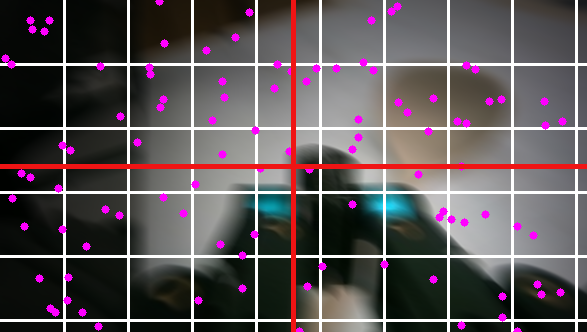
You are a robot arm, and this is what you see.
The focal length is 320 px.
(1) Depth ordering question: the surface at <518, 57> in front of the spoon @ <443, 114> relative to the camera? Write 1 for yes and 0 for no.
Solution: 0
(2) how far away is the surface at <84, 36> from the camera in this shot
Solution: roughly 13.7in
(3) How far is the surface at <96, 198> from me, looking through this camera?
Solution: roughly 48.5in
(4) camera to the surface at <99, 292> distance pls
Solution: roughly 9.5in
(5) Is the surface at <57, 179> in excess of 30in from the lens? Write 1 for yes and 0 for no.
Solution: 1
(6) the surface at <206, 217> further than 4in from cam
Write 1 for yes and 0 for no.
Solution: 1
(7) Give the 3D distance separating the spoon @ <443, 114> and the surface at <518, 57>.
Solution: roughly 6.9in
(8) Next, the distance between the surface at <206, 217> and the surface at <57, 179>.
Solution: roughly 56.5in
